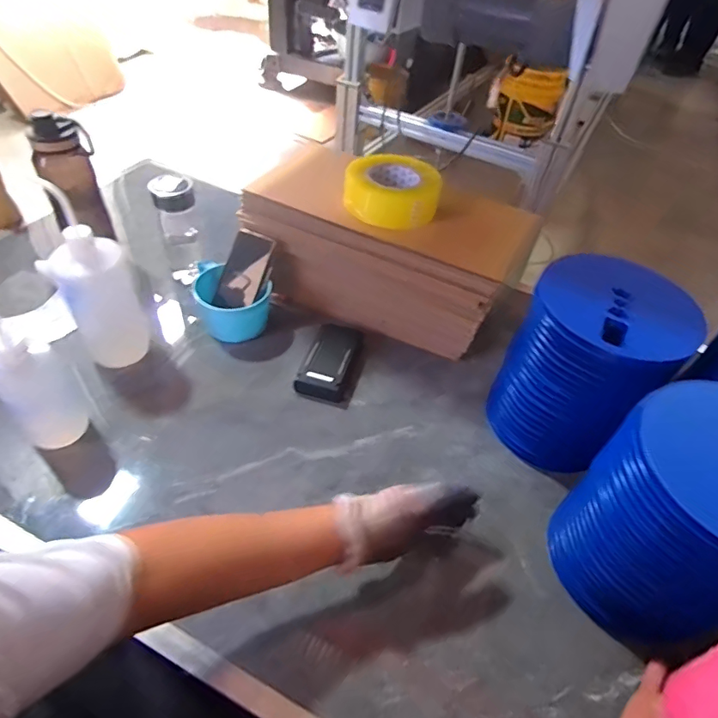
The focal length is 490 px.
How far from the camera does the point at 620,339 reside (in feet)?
1.704

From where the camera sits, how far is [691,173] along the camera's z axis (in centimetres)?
201.0

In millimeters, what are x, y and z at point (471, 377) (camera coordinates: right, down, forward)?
(169, 28, 739)

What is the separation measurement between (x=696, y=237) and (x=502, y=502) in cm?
175.8

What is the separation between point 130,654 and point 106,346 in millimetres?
381

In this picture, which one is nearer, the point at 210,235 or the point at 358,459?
the point at 358,459

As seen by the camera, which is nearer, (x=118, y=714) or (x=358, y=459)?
(x=118, y=714)

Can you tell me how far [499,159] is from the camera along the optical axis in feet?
3.687

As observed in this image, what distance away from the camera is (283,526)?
429 millimetres

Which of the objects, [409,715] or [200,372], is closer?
[409,715]

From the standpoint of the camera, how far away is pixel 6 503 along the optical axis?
56.7 centimetres

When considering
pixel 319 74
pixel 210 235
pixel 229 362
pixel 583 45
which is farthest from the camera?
pixel 319 74

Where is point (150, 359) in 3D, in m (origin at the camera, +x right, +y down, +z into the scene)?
(-0.302, 0.001, 0.709)

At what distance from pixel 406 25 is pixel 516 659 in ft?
3.592

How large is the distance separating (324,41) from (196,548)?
8.487 ft

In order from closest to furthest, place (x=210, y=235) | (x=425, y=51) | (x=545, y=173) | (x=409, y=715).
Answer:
1. (x=409, y=715)
2. (x=210, y=235)
3. (x=545, y=173)
4. (x=425, y=51)

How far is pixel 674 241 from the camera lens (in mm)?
1879

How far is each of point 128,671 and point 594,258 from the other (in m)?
0.671

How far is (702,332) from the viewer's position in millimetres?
502

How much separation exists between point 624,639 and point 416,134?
1076mm

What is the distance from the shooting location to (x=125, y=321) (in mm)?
683

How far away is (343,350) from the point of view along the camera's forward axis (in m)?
0.731

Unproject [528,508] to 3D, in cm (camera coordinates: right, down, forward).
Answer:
(21.4, 18.8, 61.6)
